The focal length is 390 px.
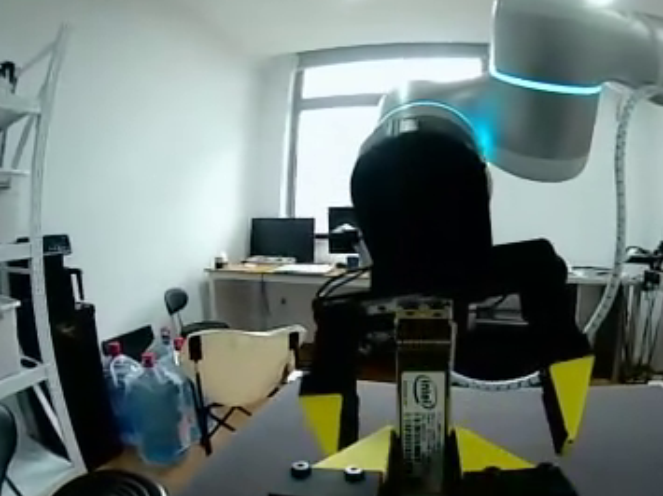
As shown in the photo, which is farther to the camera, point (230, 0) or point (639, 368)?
point (230, 0)

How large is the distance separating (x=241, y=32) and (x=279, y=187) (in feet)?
4.610

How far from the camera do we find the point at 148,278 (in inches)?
93.11

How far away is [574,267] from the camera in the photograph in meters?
2.419

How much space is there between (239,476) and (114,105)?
2.317 meters

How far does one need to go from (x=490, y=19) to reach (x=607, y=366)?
2722mm

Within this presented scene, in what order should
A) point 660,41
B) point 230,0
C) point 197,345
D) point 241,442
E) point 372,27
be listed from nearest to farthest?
point 660,41 → point 241,442 → point 197,345 → point 230,0 → point 372,27

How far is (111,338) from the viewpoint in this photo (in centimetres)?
203.7

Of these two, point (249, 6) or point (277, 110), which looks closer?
point (249, 6)

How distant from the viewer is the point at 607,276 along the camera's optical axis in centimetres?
208.2

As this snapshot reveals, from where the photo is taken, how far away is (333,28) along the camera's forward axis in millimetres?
2783

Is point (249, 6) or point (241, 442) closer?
point (241, 442)

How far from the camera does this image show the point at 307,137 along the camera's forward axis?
3.458 metres

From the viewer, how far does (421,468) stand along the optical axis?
0.301 ft

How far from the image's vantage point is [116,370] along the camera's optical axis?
1632 mm

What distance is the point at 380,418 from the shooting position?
0.510 meters

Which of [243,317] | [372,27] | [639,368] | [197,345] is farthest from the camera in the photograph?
[243,317]

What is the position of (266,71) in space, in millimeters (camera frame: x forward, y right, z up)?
(3478, -692, 1674)

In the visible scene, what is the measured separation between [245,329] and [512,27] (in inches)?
127.19

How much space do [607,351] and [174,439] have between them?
2.853 m

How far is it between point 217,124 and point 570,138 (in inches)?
119.44

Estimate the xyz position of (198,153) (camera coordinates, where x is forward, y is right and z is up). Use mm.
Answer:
(2777, -1012, 702)

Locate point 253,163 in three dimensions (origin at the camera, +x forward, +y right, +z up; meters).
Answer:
(3.451, -0.724, 0.760)
